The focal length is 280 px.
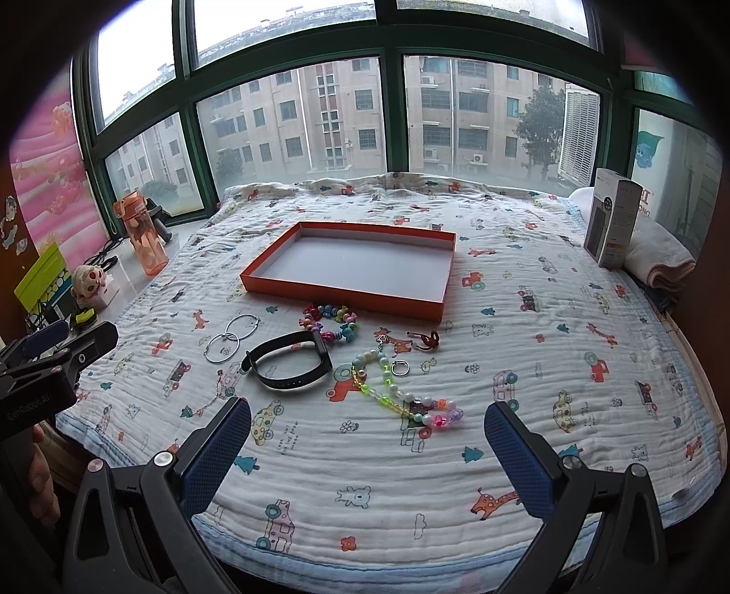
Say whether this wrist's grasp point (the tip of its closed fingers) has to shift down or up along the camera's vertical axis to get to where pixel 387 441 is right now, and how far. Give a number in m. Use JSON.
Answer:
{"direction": "down", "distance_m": 0.071}

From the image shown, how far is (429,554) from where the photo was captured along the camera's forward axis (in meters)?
0.145

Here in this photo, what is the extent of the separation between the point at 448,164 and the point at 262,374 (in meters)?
0.676

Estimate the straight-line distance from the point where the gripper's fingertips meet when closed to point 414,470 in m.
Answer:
0.121

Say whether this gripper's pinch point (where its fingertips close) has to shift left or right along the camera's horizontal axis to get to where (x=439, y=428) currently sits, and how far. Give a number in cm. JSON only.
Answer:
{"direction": "right", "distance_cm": 6.3}

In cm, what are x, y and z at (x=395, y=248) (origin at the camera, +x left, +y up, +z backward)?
(-4.9, 11.5, -46.7)

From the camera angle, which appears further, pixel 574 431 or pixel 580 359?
pixel 580 359

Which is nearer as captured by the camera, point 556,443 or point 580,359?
point 556,443

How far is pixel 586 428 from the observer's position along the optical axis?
196mm

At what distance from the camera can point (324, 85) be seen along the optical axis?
1.767ft

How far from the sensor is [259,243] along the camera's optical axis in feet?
1.774

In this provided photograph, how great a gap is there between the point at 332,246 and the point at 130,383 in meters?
0.408

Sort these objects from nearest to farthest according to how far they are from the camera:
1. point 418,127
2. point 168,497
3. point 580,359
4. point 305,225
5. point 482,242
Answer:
1. point 168,497
2. point 580,359
3. point 482,242
4. point 305,225
5. point 418,127

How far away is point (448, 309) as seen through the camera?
13.69 inches

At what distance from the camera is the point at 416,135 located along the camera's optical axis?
0.608 metres

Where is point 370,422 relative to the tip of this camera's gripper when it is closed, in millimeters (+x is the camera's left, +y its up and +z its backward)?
(-2, -59, -112)

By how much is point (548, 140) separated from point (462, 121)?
9.93 inches

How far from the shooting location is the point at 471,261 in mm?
425

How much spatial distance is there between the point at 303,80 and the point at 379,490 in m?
0.845

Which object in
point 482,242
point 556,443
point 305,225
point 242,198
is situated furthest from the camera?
point 242,198

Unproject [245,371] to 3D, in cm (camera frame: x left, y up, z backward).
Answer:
(13.8, -6.3, -29.6)

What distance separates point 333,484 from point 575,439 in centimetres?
22.5

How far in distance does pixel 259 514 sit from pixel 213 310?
1.025ft

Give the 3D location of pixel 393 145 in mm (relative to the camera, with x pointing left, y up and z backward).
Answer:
(-67, 427, -609)

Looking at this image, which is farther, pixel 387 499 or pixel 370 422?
pixel 370 422

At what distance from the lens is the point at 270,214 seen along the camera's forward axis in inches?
25.10

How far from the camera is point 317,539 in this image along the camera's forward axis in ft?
0.518
